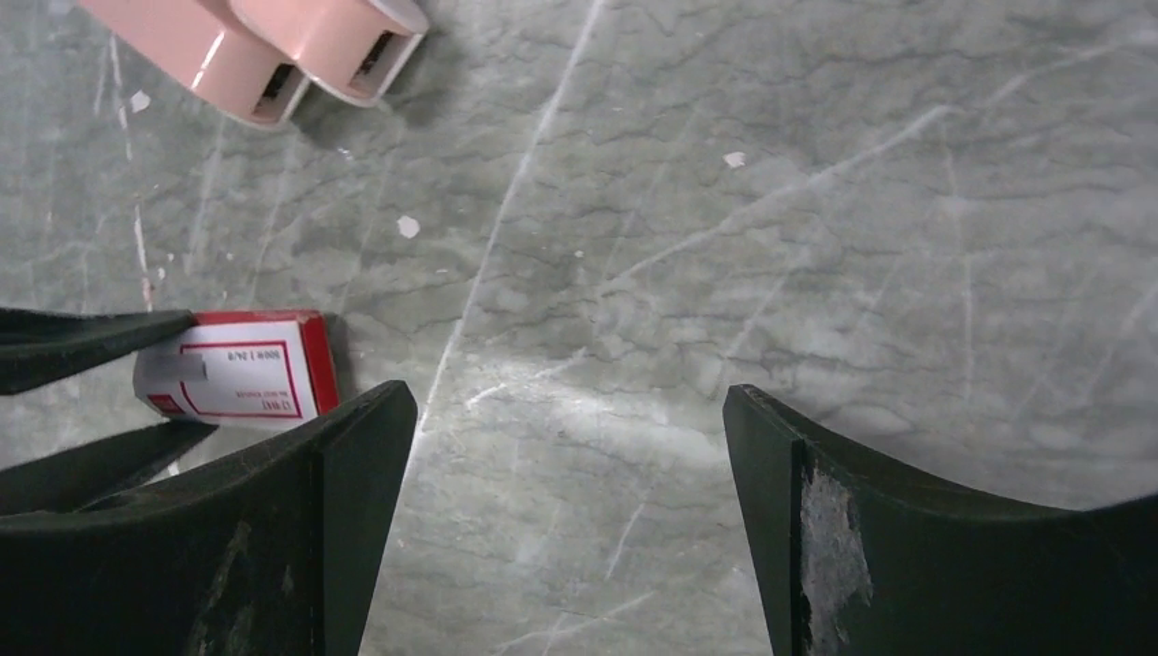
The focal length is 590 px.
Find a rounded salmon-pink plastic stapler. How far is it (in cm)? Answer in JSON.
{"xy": [190, 37], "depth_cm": 14.8}
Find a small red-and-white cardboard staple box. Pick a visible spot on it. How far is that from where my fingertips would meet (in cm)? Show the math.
Where the fingertips would meet: pixel (566, 400), depth: about 14.9 cm
Small red-and-white cardboard staple box: pixel (243, 372), depth: about 19.5 cm
Ahead = object depth - fingertip depth = 19.5 - 14.9 = 4.6 cm
Right of the fingertips: about -10.9 cm
Down from the fingertips: about -0.3 cm
Total distance = sqrt(ahead^2 + right^2 + down^2) = sqrt(4.6^2 + (-10.9)^2 + (-0.3)^2) = 11.8 cm
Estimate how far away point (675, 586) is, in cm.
18.3
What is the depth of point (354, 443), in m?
0.113
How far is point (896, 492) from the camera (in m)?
0.076
